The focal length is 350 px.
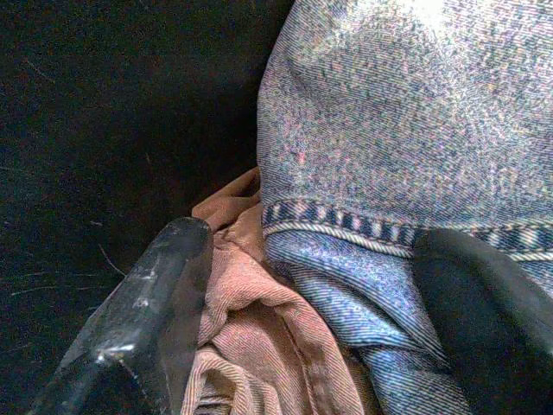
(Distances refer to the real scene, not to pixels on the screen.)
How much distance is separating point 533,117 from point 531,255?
35mm

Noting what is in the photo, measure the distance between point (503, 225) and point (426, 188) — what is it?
0.87 inches

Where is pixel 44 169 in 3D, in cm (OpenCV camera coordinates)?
(-6.4, -1.1, 9.4)

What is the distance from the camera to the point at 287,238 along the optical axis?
8.9 cm

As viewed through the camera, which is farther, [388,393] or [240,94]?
[240,94]

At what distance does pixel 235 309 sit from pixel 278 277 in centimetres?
1.4

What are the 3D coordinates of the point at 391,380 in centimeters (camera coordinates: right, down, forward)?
(2.5, 3.9, 8.2)

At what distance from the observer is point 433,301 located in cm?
8.8

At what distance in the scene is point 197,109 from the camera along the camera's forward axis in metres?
0.108

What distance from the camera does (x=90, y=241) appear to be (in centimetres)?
11.2

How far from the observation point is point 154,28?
8.8 cm

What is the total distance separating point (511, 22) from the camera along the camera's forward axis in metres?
0.088

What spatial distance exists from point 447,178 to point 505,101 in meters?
0.025

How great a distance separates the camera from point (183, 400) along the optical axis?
7.4 centimetres

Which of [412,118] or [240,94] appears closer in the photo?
[412,118]

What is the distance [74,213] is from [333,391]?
8.8cm

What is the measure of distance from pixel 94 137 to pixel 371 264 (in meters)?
0.082

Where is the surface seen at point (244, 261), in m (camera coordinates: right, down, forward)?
(-0.010, 0.013, 0.095)

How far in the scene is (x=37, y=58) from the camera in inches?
3.16

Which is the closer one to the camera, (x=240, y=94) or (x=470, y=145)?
(x=470, y=145)

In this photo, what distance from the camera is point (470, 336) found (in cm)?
7.4
